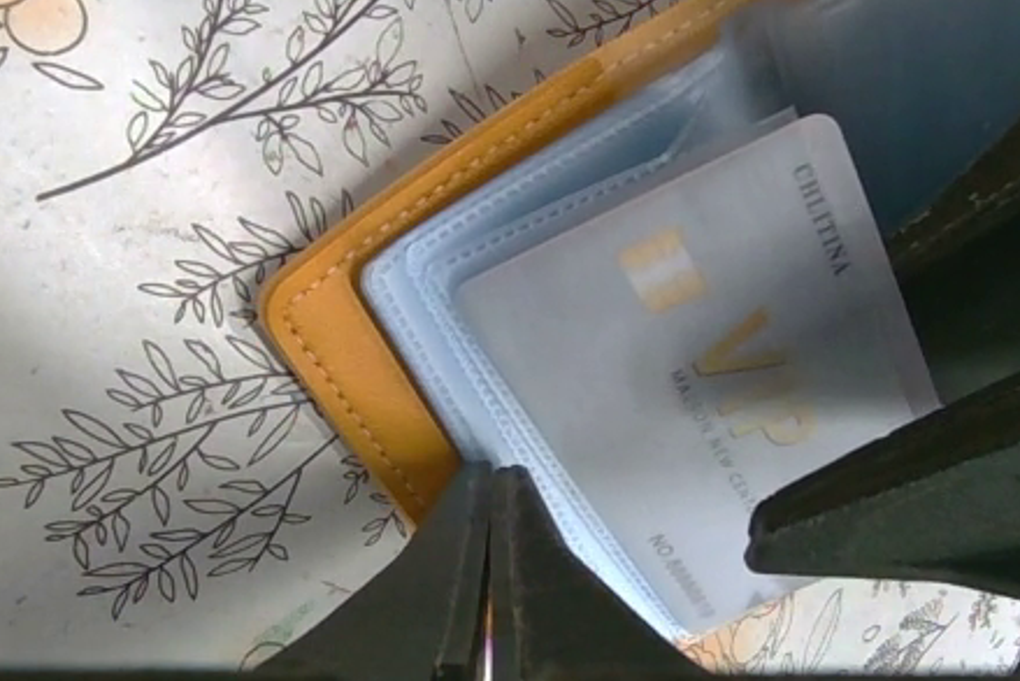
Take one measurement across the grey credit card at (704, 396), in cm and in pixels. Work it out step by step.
Physical size ≈ 5.4 cm
Opposite edges: (563, 469), (898, 297)
Size in the image = √((898 − 563)² + (469 − 297)²) = 377 px
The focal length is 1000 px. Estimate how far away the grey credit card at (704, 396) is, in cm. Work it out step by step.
Depth = focal length × physical size / size in the image = 1000 × 5.4 / 377 = 14.3 cm
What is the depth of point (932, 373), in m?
0.152
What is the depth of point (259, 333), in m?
0.130
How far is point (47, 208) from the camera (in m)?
0.112
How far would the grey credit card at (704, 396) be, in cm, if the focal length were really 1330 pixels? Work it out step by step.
Depth = focal length × physical size / size in the image = 1330 × 5.4 / 377 = 19.1 cm
